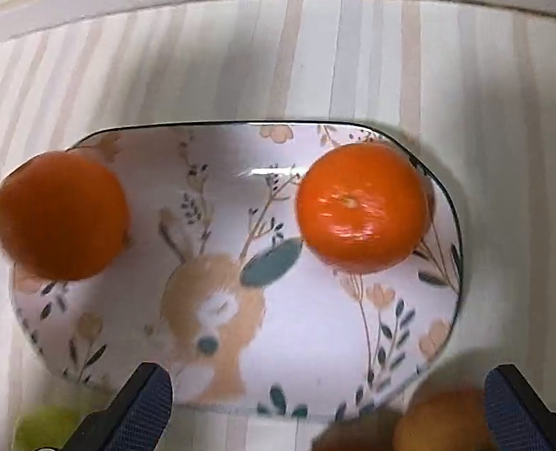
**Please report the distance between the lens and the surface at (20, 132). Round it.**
In camera coordinates, the surface at (20, 132) has a depth of 32 cm.

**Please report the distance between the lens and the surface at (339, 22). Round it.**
In camera coordinates, the surface at (339, 22) has a depth of 28 cm.

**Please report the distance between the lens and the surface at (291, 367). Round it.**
In camera coordinates, the surface at (291, 367) has a depth of 22 cm.

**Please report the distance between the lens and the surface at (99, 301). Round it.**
In camera coordinates, the surface at (99, 301) has a depth of 26 cm.

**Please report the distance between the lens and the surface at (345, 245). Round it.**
In camera coordinates, the surface at (345, 245) has a depth of 19 cm.

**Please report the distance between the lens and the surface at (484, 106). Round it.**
In camera coordinates, the surface at (484, 106) has a depth of 25 cm.

